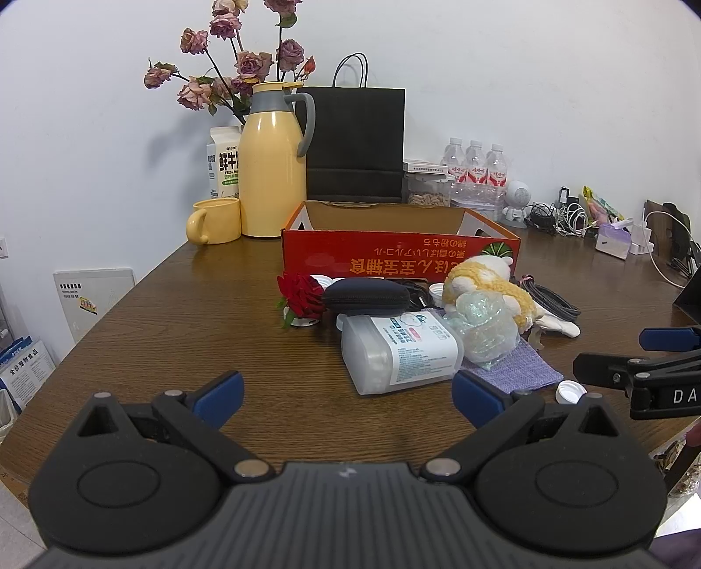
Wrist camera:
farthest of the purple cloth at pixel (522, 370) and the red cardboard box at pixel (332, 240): The red cardboard box
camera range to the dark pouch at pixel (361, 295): 26 cm
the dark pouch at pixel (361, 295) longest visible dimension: 7 cm
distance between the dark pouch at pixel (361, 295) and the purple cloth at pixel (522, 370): 16 cm
